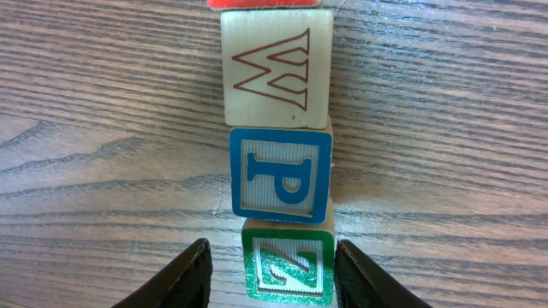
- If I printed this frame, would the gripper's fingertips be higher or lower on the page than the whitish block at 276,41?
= lower
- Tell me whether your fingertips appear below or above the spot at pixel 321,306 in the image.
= above
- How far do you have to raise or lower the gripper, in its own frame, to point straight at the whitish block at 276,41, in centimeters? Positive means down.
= -6.8
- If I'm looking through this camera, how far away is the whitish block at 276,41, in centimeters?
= 7.2
